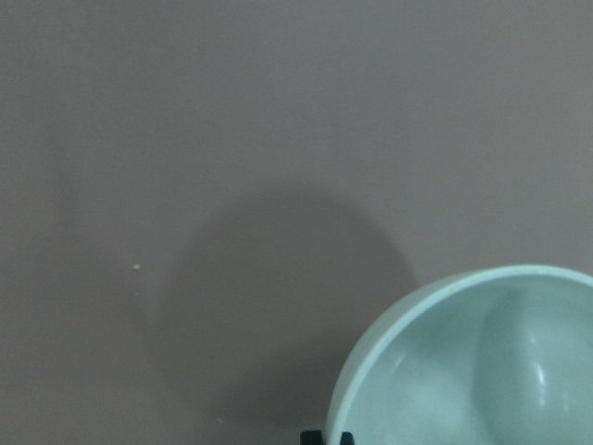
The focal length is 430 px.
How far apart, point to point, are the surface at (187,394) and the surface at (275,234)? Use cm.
7.8cm
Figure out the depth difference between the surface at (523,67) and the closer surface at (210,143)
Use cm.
5.2cm
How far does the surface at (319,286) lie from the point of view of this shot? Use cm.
20.0cm
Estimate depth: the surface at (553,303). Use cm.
18.8cm
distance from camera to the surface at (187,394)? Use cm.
18.4cm
